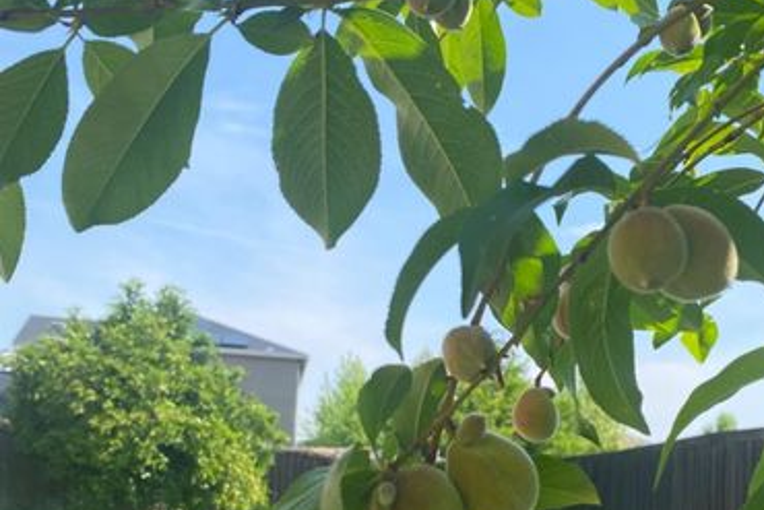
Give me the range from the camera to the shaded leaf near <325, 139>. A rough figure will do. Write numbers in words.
Five hundred sixty millimetres
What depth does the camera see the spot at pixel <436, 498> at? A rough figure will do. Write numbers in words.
Five hundred six millimetres
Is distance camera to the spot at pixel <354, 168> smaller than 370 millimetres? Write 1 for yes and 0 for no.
0
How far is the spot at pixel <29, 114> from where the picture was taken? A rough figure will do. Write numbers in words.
Five hundred forty-eight millimetres
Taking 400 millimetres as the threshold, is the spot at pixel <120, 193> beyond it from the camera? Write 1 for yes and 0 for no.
1
